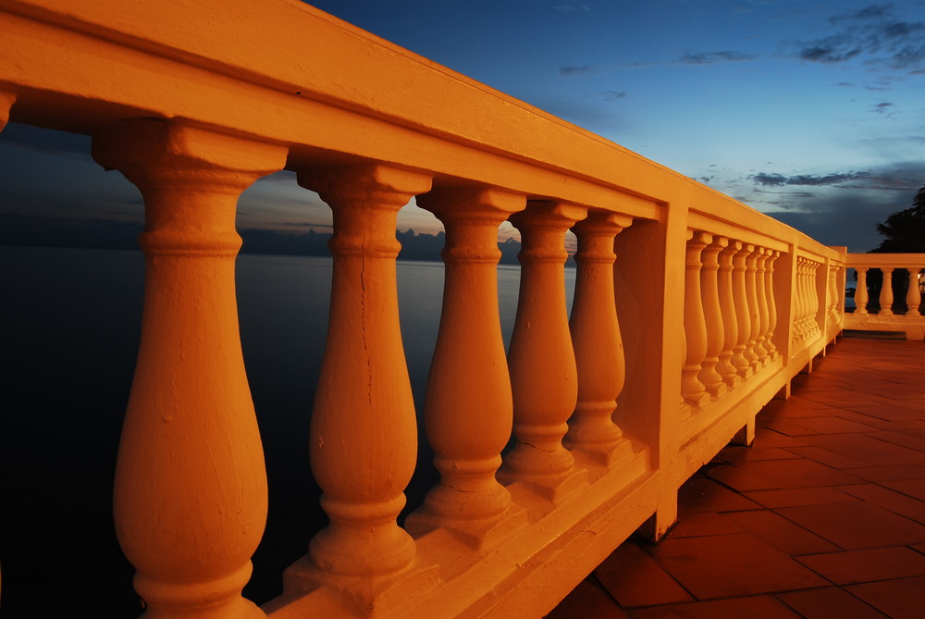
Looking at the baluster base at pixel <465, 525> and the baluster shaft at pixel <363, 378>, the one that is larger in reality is the baluster shaft.
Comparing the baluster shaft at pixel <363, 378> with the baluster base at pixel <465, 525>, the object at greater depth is the baluster base.
